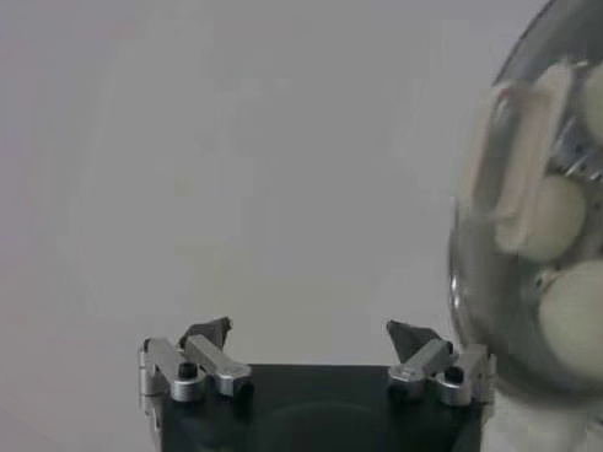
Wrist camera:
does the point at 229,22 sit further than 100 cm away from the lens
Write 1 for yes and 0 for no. 0
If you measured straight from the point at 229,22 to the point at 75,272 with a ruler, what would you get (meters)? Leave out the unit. 0.415
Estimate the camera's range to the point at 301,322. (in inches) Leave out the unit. 23.1
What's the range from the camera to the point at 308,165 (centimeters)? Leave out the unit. 56.2
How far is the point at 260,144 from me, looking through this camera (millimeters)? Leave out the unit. 561
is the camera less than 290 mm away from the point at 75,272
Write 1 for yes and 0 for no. 0
